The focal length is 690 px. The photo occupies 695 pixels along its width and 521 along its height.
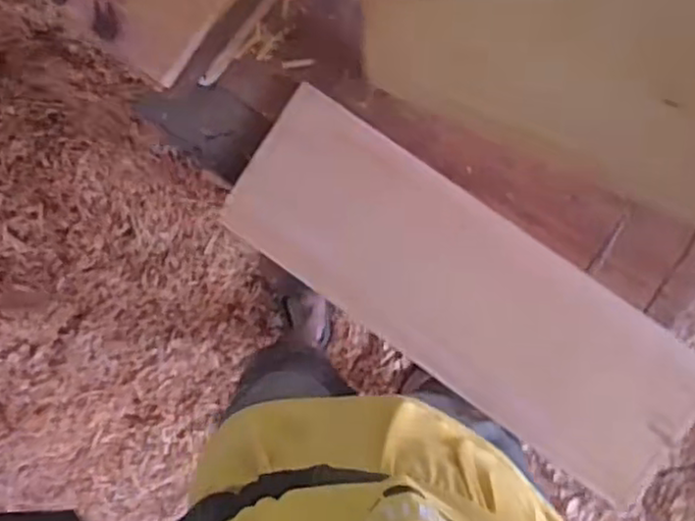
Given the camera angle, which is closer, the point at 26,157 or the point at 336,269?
the point at 336,269

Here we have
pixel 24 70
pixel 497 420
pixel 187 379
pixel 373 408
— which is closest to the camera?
pixel 373 408

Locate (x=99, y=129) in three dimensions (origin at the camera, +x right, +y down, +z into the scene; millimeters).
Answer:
(-502, -267, 1395)

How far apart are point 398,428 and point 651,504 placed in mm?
1113

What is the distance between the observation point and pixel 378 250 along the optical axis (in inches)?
31.15

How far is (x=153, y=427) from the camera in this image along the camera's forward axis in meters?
1.521

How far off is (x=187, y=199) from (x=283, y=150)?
0.678 metres

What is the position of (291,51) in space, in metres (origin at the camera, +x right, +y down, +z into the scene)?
(-0.068, -0.251, 0.826)

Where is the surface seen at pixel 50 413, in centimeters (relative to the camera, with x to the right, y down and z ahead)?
(-63.5, 32.7, 147.2)

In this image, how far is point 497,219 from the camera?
2.483ft

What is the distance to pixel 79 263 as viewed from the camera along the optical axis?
4.722 feet

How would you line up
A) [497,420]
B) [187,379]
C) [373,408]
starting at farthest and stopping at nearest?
1. [187,379]
2. [497,420]
3. [373,408]

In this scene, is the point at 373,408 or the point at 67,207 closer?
the point at 373,408

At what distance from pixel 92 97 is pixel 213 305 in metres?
0.493

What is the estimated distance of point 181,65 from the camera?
692 mm

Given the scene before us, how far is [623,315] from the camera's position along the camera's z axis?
740 mm

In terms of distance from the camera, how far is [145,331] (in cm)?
149.4

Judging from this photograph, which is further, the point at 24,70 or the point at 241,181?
the point at 24,70

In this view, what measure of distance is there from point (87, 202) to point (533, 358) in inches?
40.61

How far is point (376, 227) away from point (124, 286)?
86.7cm

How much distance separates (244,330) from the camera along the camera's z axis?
1518 mm

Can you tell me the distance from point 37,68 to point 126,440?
800mm

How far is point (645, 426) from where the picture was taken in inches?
29.34
